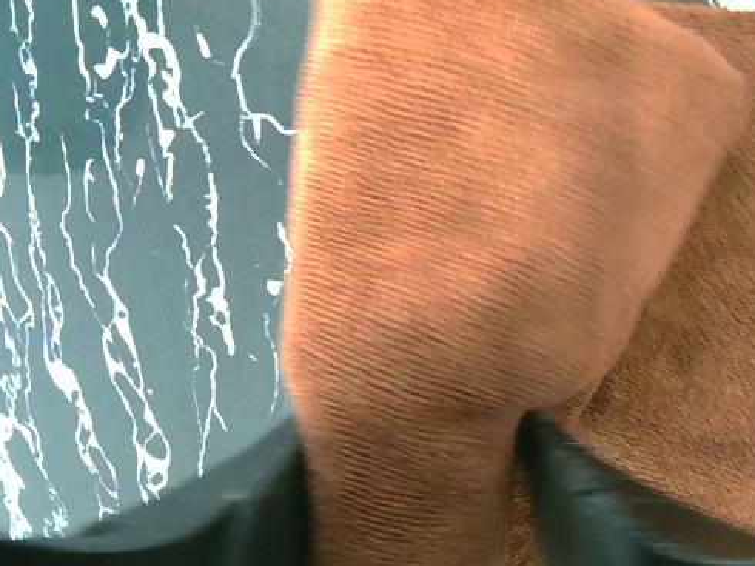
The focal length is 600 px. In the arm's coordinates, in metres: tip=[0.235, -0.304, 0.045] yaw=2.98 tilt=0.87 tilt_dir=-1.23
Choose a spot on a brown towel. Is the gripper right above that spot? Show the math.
Brown towel: pixel (515, 141)
Where the gripper would land: (426, 429)
Error right in the picture ≈ 0.029 m
Error up in the picture ≈ 0.064 m
Picture right, in the arm's axes = (cos(yaw), sin(yaw)) = (cos(2.98), sin(2.98)) = (-0.987, 0.161)
Picture up, in the arm's axes = (-sin(yaw), cos(yaw)) = (-0.161, -0.987)
Move = error right × picture right + error up × picture up = 0.029 × (-0.987, 0.161) + 0.064 × (-0.161, -0.987) = (-0.039, -0.058) m
New position = tip + move = (0.235, -0.304) + (-0.039, -0.058) = (0.196, -0.362) m
Length of the move = √((-0.039)² + (-0.058)²) = 0.070 m
Lined up (within 0.02 m)? 0.070 ≥ 0.02, so no
